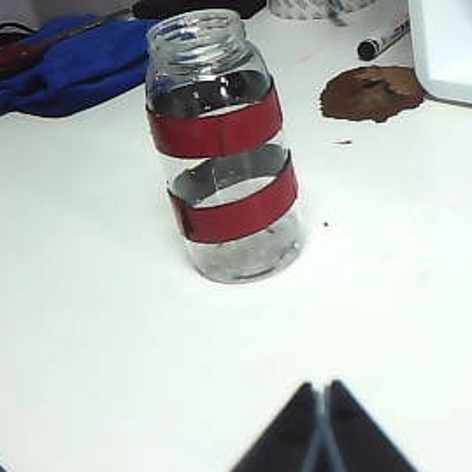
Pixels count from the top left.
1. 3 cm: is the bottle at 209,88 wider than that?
yep
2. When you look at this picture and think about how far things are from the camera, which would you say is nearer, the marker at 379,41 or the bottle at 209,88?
the bottle
